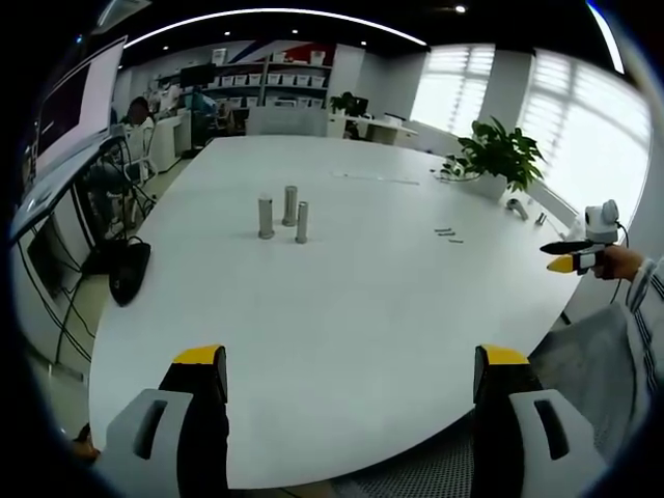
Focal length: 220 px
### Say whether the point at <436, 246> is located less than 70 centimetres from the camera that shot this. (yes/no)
yes

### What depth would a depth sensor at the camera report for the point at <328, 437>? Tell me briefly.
Estimated at 13.7 centimetres.

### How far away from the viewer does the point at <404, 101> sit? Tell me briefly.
Its depth is about 360.1 centimetres.

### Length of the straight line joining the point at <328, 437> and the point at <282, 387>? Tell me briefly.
About 6.1 centimetres, straight-line.

